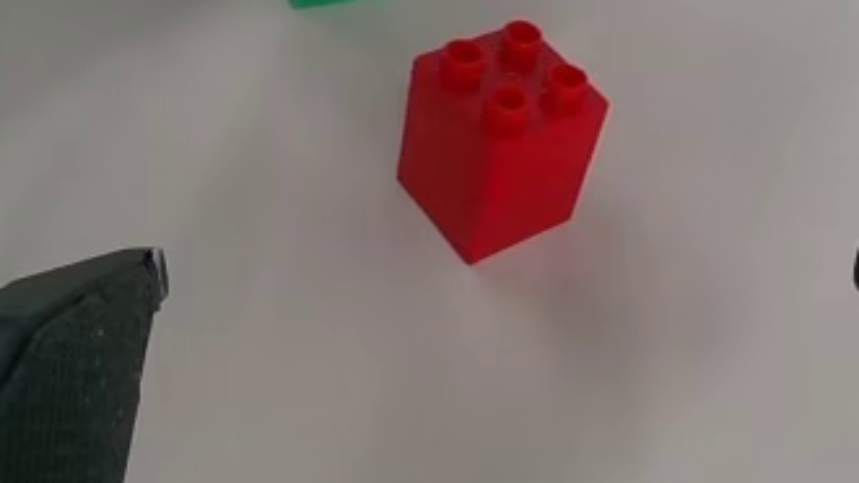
To grasp the red cube, what opening width is needed? In mm, please.
roughly 50 millimeters
